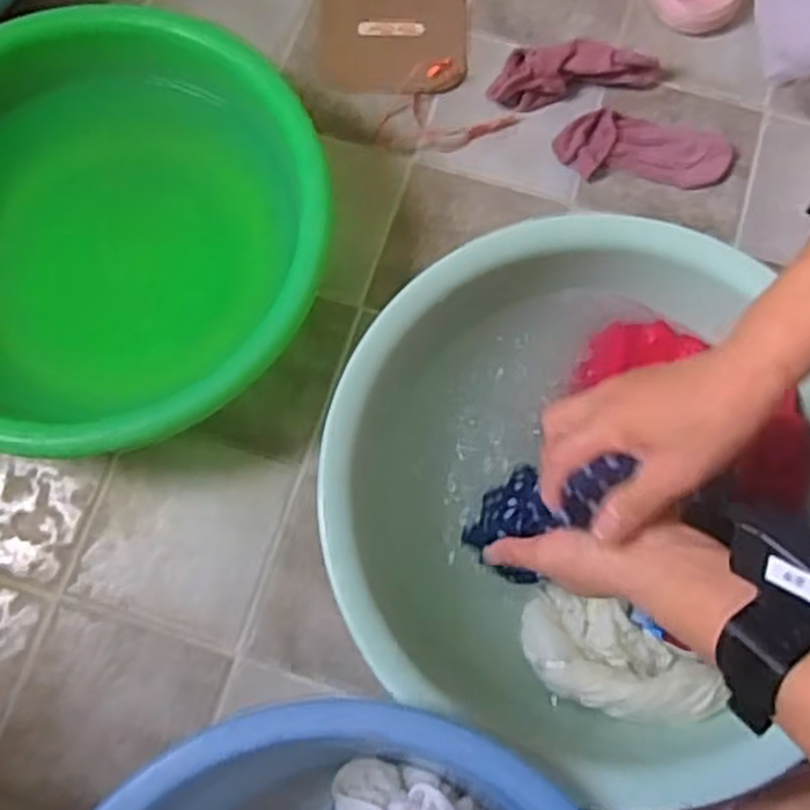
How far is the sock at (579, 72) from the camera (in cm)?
77.7
